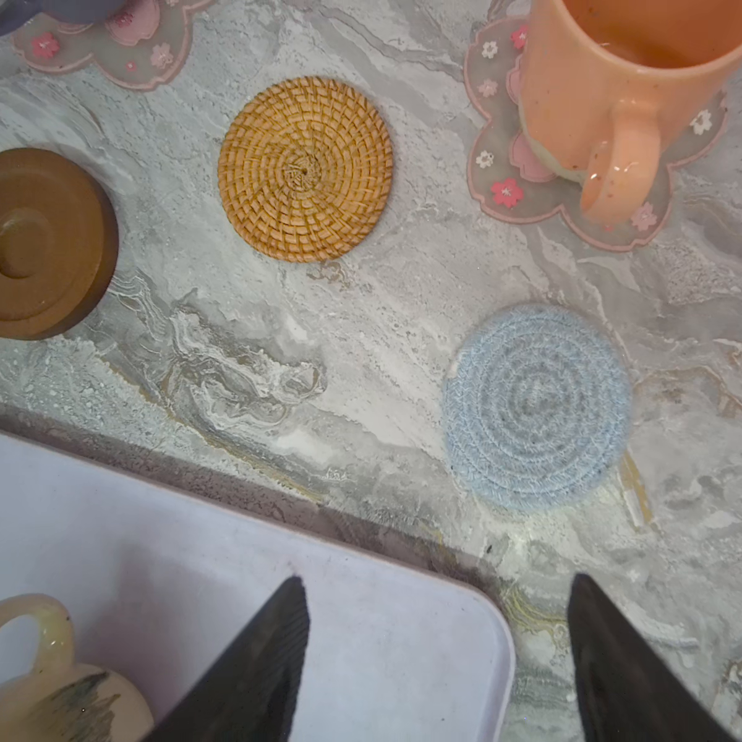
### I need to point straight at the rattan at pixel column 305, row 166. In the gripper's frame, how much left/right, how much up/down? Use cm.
To center the rattan at pixel column 305, row 166 on the tool axis, the gripper moves 7.8 cm to the left and 7.5 cm up.

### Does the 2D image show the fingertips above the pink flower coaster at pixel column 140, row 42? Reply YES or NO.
NO.

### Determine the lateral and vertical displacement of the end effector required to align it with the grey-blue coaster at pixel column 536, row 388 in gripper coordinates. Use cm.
To center the grey-blue coaster at pixel column 536, row 388 on the tool axis, the gripper moves 5.8 cm to the right and 2.9 cm down.

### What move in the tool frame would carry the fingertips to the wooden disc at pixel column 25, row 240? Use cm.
The TCP reaches the wooden disc at pixel column 25, row 240 after a tool-frame translation of 25.3 cm to the left, 3.7 cm up and 19.6 cm forward.

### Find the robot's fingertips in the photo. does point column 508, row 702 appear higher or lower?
In the photo, point column 508, row 702 appears lower than the robot's fingertips.

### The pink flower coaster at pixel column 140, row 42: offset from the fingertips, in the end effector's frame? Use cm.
Move 19.0 cm to the left, 14.1 cm up and 26.1 cm forward.

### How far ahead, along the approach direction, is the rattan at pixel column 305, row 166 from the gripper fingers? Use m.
Estimated 0.212 m.

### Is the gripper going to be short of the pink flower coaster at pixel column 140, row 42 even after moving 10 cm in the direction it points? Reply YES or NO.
YES

